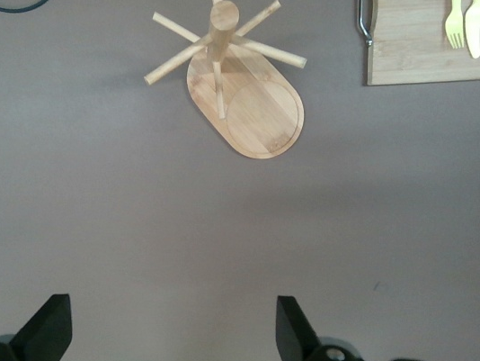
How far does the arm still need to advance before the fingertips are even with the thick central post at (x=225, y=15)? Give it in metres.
Around 0.141 m.
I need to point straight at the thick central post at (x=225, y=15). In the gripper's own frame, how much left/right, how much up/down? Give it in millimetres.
Right: 35 mm, up: 190 mm.
